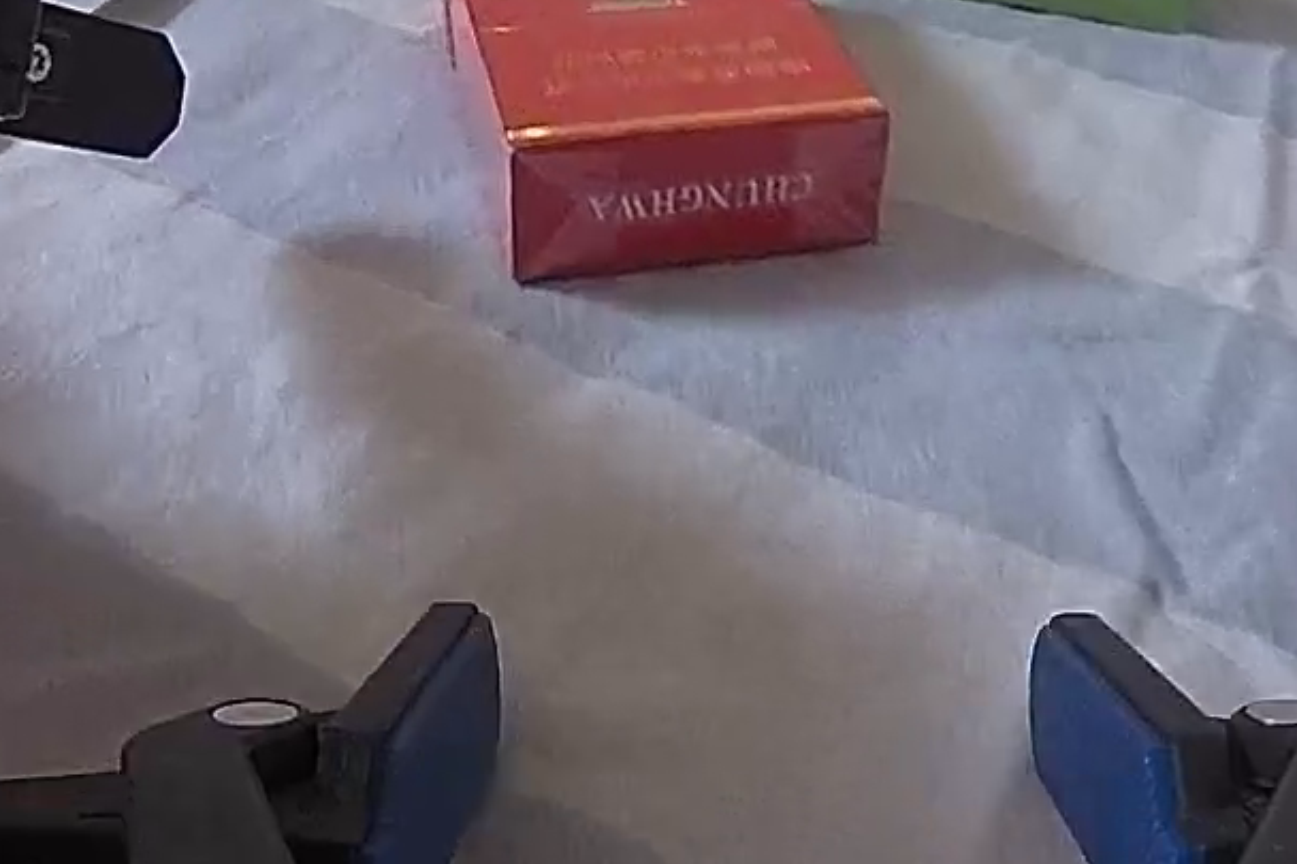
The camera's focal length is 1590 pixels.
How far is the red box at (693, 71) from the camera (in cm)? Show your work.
True span ≈ 5.4 cm
Edges: (476, 95), (847, 55)
Span in pixels = sqrt((847 - 476)^2 + (95 - 55)^2) = 373 px
Depth = focal length * true span / span in pixels = 1590 * 5.4 / 373 = 23.0 cm
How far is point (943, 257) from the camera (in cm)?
23.0
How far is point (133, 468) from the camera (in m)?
0.183
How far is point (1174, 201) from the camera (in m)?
0.247
